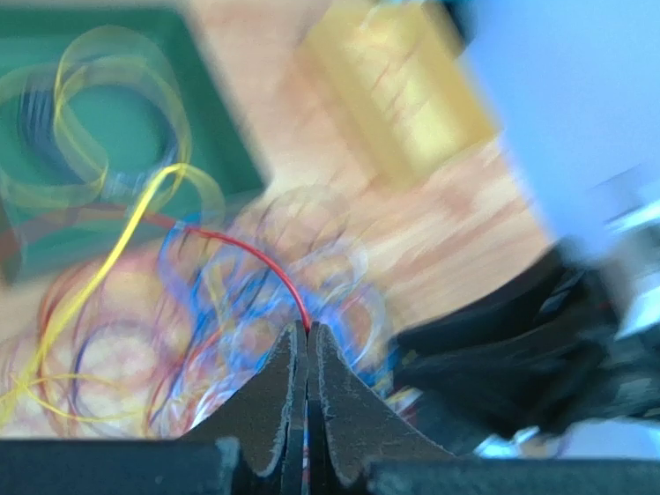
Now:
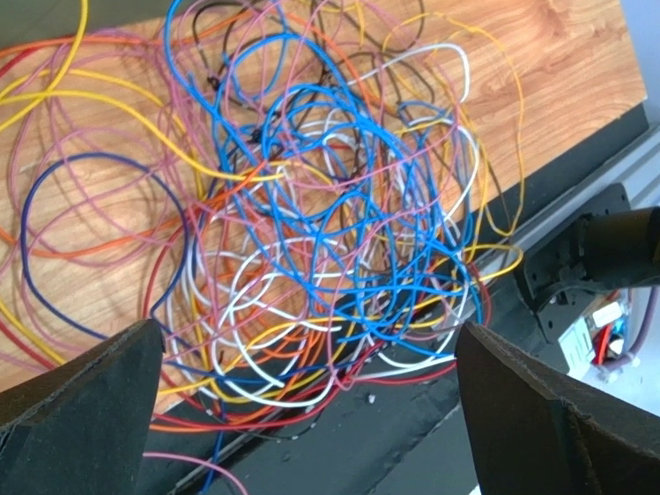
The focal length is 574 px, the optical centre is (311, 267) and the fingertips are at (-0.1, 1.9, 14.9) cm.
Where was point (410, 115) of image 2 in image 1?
[334, 286]
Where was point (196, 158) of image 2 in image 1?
[182, 327]
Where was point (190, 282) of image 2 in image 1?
[176, 402]
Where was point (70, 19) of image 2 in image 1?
[110, 246]
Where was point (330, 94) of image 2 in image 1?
[274, 279]
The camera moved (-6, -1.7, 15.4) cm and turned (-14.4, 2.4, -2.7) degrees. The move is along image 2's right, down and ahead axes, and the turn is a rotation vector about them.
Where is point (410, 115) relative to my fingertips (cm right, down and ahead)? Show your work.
Match in image 1: (334, 286)
Lens distortion: small
Without the rotation = (334, 286) rotated by (14.4, -2.4, 2.7) degrees = (313, 140)
Parallax in x = 313 − 410 = -97 px
Pixels from centre = 313 − 311 = 2 px
Depth = (focal length × move right − pixels from centre × move ahead) ÷ parallax = (574 × (-6) − 2 × 15.4) ÷ (-97) = (-3444 − 30.8) ÷ (-97) = -3474.8 ÷ (-97) = 35.8 cm
Right of the camera = (x − centre x) × depth ÷ focal length = (410 − 311) × 35.8 ÷ 574 = 6.2 cm
Down from the camera = (y − centre y) × depth ÷ focal length = (115 − 267) × 35.8 ÷ 574 = -9.5 cm
From the fingertips = (right, down, depth) − fingertips = (6.2, -9.5, 35.8) − (-0.1, 1.9, 14.9) = (6.3, -11.4, 20.9) cm
Between the fingers? no
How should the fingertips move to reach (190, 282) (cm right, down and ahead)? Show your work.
Match in image 1: (176, 402)
Lens distortion: small
Without the rotation = (176, 402) rotated by (14.4, -2.4, 2.7) degrees = (151, 249)
Parallax in x = 151 − 190 = -39 px
Pixels from centre = 151 − 311 = -160 px
Depth = (focal length × move right − pixels from centre × move ahead) ÷ parallax = (574 × (-6) − (-160) × 15.4) ÷ (-39) = (-3444 − (-2464)) ÷ (-39) = -980 ÷ (-39) = 25.1 cm
Right of the camera = (x − centre x) × depth ÷ focal length = (190 − 311) × 25.1 ÷ 574 = -5.3 cm
Down from the camera = (y − centre y) × depth ÷ focal length = (282 − 267) × 25.1 ÷ 574 = 0.7 cm
From the fingertips = (right, down, depth) − fingertips = (-5.3, 0.7, 25.1) − (-0.1, 1.9, 14.9) = (-5.2, -1.2, 10.2) cm
Between the fingers? no
